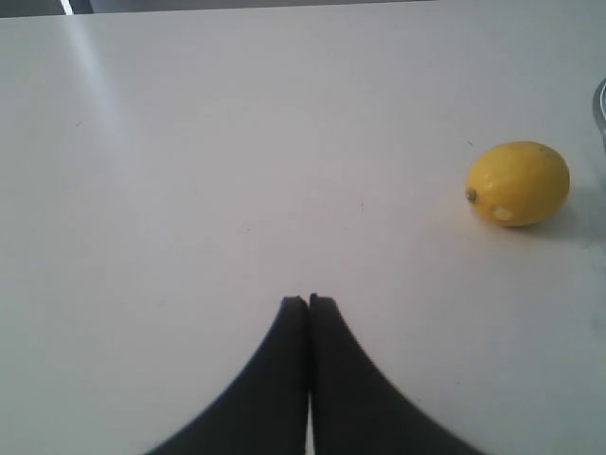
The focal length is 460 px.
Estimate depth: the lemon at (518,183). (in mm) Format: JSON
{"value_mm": 287}
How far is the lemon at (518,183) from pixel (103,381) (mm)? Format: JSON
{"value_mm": 262}
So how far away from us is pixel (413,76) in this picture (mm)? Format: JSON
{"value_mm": 493}
